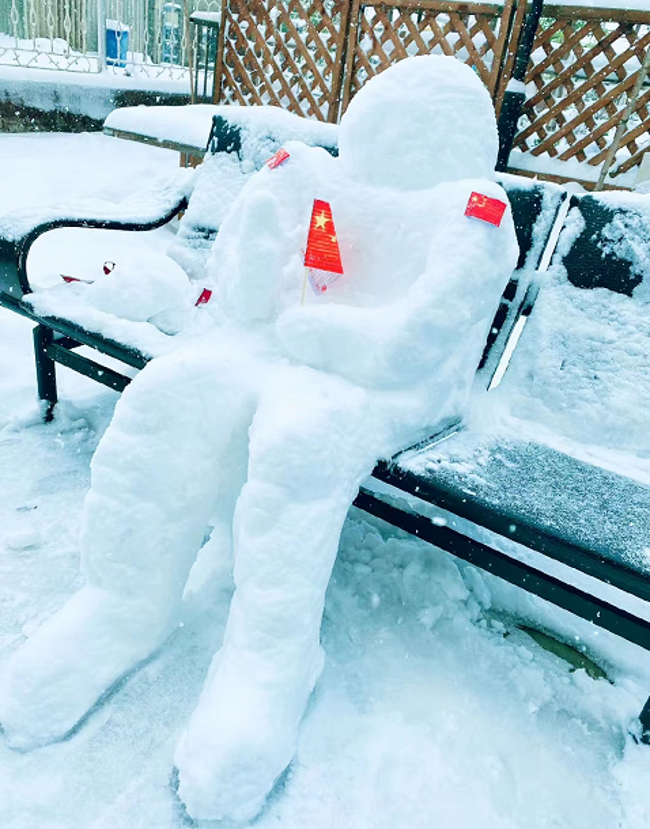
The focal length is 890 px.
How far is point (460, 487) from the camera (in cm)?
157.6
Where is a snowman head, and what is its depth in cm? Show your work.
Position in the image: (419, 127)
Opposite edges: (339, 144), (492, 109)
Span in pixels = sqrt((492 - 339)^2 + (144 - 109)^2) = 157 px
True span: about 29.1 cm
Depth = focal length * true span / span in pixels = 890 * 29.1 / 157 = 165.0 cm
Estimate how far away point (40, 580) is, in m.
1.809
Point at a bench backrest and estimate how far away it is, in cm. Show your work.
Position in the image: (531, 258)
Opposite edges: (487, 383), (541, 182)
Span in pixels = sqrt((541 - 487)^2 + (383 - 182)^2) = 208 px
True span: about 46.7 cm
Depth = focal length * true span / span in pixels = 890 * 46.7 / 208 = 199.8 cm
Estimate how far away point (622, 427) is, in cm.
189.6
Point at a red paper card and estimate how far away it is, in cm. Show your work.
Position in the image: (322, 241)
Opposite edges: (318, 199), (325, 269)
Span in pixels = sqrt((325 - 318)^2 + (269 - 199)^2) = 70 px
True span: about 13.3 cm
Depth = focal length * true span / span in pixels = 890 * 13.3 / 70 = 169.1 cm
